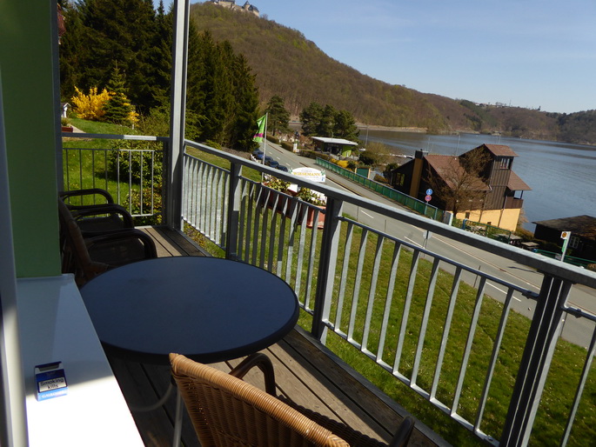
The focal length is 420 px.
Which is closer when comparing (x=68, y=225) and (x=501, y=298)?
(x=68, y=225)

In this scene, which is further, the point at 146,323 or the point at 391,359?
the point at 391,359

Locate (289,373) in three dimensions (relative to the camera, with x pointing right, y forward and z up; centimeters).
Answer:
(-5, 228, -81)

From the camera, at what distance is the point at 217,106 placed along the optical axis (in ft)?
110

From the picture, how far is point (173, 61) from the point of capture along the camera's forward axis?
13.5 ft

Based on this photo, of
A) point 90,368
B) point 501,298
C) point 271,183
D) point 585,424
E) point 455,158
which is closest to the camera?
point 90,368

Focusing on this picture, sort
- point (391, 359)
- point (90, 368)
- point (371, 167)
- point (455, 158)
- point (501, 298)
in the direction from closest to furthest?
point (90, 368)
point (391, 359)
point (501, 298)
point (455, 158)
point (371, 167)

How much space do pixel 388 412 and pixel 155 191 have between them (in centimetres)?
832

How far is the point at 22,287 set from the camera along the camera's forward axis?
1.24m

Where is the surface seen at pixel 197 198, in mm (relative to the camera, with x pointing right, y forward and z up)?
(-1006, 4234, 249)

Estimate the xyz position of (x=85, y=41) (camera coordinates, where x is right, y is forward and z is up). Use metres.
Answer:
(-14.67, 29.09, 12.59)

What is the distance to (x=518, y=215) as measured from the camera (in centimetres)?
5909

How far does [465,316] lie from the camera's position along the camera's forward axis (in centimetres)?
1234

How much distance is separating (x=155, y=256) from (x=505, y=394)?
20.7 ft

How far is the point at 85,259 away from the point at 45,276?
2.46 feet

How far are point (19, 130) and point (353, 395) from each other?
183 cm

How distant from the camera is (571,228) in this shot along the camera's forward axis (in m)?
48.7

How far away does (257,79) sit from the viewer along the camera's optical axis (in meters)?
76.2

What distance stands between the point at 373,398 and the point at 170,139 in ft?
10.7

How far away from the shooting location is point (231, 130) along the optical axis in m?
39.5

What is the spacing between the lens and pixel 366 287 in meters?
11.9

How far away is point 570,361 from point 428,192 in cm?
4179

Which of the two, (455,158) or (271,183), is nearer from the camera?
(271,183)
